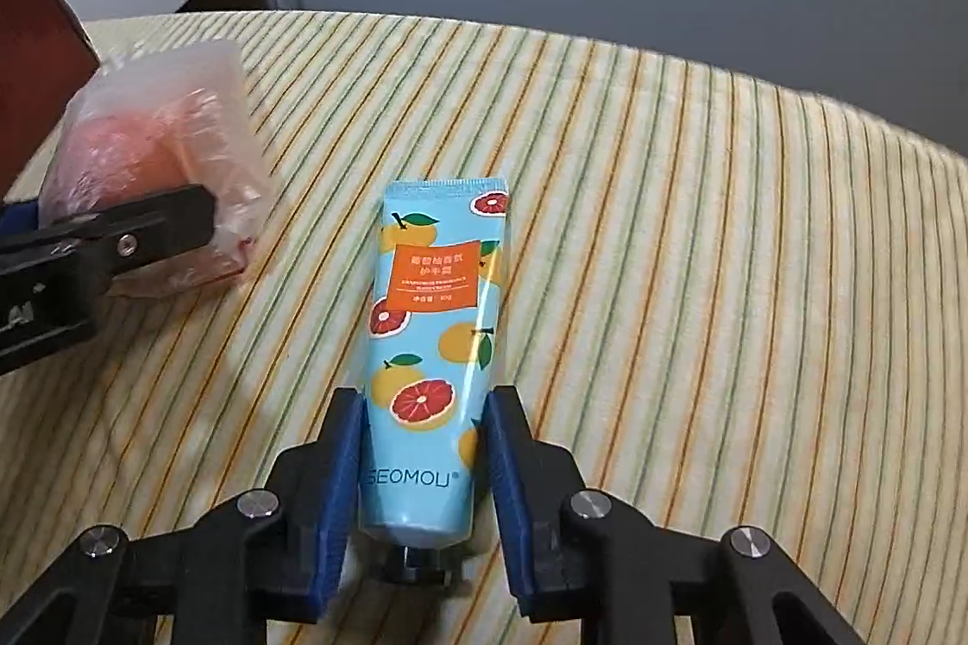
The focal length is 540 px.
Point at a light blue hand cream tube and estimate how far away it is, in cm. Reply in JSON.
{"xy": [434, 349], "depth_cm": 11.7}
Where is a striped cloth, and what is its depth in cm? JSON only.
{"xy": [723, 315], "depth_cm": 12.1}
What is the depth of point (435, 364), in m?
0.12
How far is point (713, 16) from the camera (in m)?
0.43
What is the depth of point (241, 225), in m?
0.14
